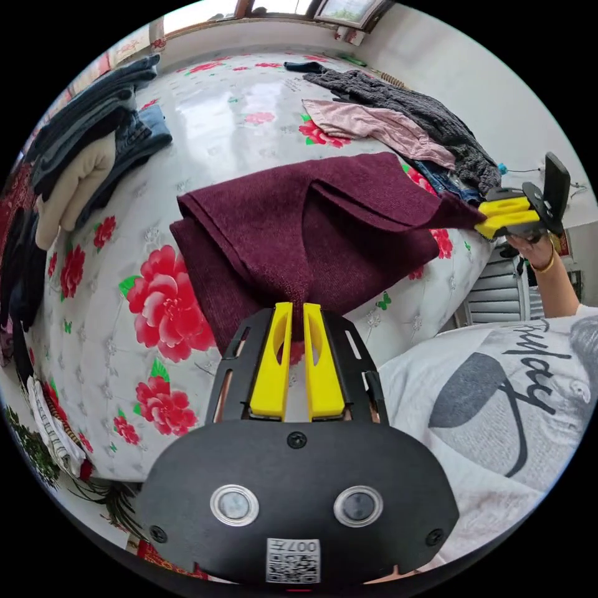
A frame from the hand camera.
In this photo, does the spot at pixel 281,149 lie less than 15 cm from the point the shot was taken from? no
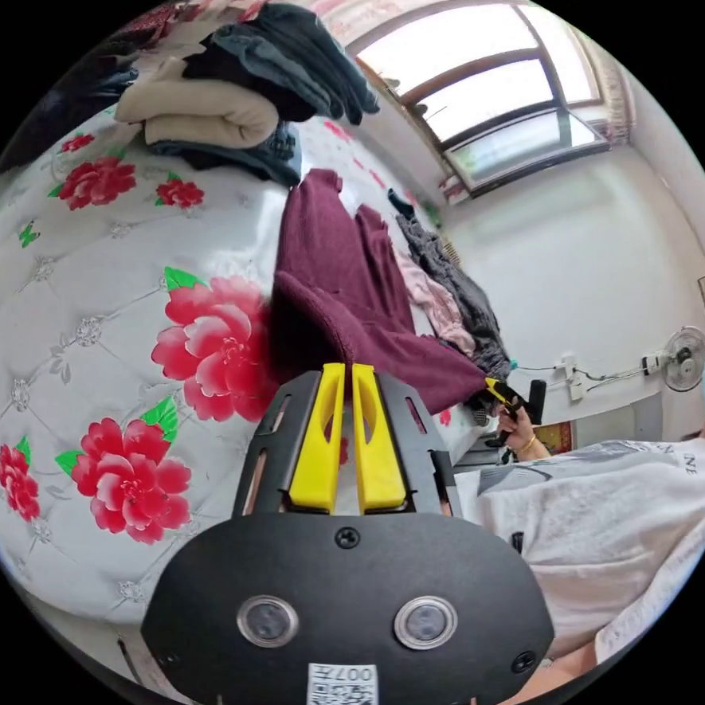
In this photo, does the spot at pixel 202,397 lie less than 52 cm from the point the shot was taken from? yes
